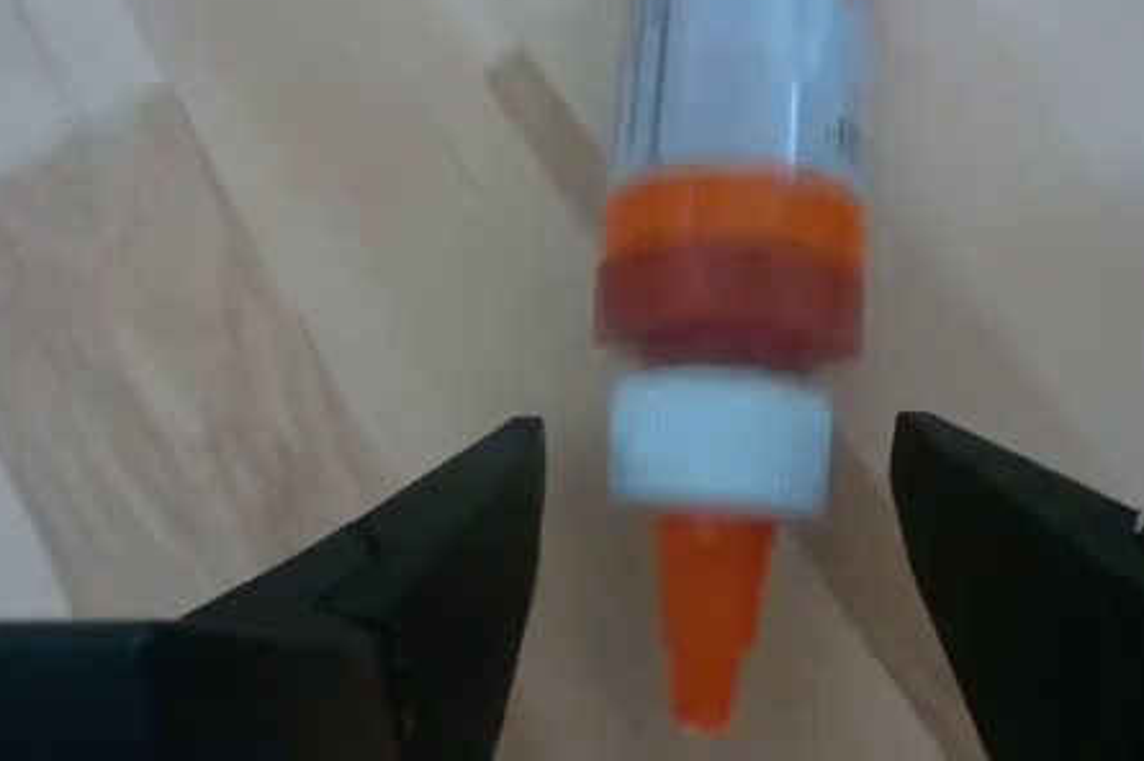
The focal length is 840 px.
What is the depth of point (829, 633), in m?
0.116
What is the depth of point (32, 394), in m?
0.122
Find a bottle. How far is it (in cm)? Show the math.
Location: (731, 273)
Endpoints: (597, 278), (862, 288)
Apparent size = √((862 - 597)² + (288 - 278)²) = 265 px
Real size ≈ 3.3 cm
Depth = focal length · real size / apparent size = 840 · 3.3 / 265 = 10.5 cm
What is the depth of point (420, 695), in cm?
6.4
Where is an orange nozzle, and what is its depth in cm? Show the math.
Location: (713, 546)
Endpoints: (664, 624), (757, 624)
Apparent size = 757 - 664 = 93 px
Real size ≈ 1.1 cm
Depth = focal length · real size / apparent size = 840 · 1.1 / 93 = 9.9 cm
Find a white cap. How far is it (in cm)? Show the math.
Location: (718, 430)
Endpoints: (612, 429), (828, 447)
Apparent size = √((828 - 612)² + (447 - 429)²) = 217 px
Real size ≈ 2.5 cm
Depth = focal length · real size / apparent size = 840 · 2.5 / 217 = 9.7 cm
